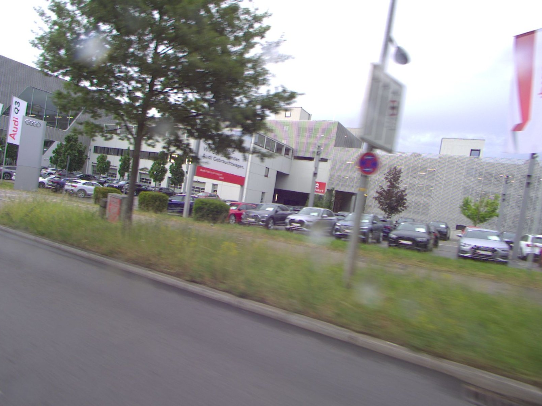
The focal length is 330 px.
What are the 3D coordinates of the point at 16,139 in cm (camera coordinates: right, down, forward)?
(-2311, -555, 2979)

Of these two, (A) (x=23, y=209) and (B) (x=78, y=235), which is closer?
(B) (x=78, y=235)

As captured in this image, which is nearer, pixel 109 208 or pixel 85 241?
pixel 85 241

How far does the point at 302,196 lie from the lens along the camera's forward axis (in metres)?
78.7

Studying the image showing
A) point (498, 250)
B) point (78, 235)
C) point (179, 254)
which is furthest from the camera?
point (498, 250)

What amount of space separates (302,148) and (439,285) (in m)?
60.6

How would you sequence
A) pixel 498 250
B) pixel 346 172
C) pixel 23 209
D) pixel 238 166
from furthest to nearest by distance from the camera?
pixel 346 172
pixel 238 166
pixel 498 250
pixel 23 209

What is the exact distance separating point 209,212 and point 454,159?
1907 inches

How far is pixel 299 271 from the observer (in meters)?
6.45

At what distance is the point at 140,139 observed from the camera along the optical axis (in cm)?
904

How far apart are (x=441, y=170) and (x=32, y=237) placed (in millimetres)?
55908

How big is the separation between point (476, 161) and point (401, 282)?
176 feet

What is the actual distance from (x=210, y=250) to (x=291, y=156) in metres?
59.7

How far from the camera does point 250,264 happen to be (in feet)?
21.3

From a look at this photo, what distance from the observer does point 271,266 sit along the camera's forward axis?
6.82 meters

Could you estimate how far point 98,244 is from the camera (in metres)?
7.89

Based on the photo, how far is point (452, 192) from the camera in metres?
52.4

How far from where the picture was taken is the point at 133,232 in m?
9.02

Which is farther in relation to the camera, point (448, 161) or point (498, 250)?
point (448, 161)

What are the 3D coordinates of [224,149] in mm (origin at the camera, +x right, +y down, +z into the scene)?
(-1202, -1335, 8586)

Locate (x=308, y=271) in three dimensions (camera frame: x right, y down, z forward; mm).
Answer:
(728, 1291, 6546)

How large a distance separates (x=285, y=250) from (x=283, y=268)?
1.55 metres

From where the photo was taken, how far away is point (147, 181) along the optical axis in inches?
2609
